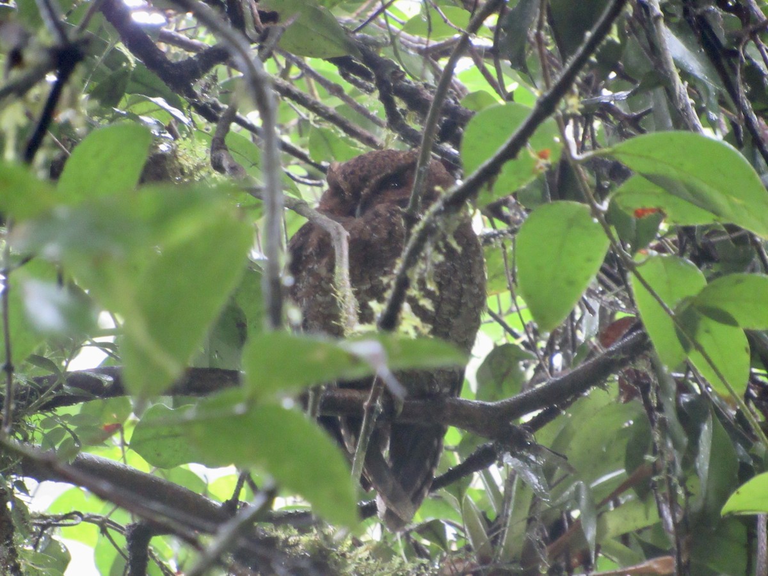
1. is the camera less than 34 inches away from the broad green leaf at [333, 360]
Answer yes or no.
Yes.
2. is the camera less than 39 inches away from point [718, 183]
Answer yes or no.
Yes.
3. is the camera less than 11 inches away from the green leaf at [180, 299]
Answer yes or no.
No.
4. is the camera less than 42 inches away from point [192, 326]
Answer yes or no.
Yes.
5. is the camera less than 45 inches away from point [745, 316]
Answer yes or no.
Yes.
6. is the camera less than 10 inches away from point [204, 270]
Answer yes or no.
No.
